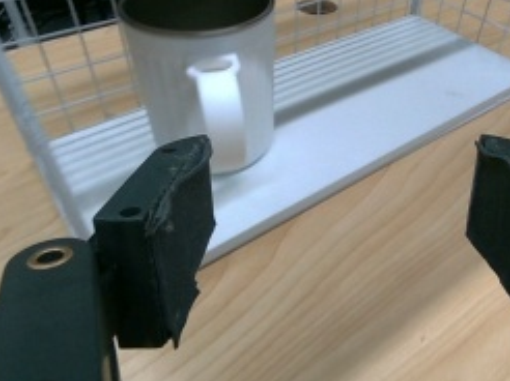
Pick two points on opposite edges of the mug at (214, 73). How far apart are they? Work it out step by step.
True size ≈ 7.6 cm
Edge pixels: (135, 73), (272, 73)
Size in the image = 272 − 135 = 137 px
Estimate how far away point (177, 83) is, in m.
0.24
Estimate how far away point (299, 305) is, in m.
0.25
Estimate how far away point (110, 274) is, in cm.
7.5
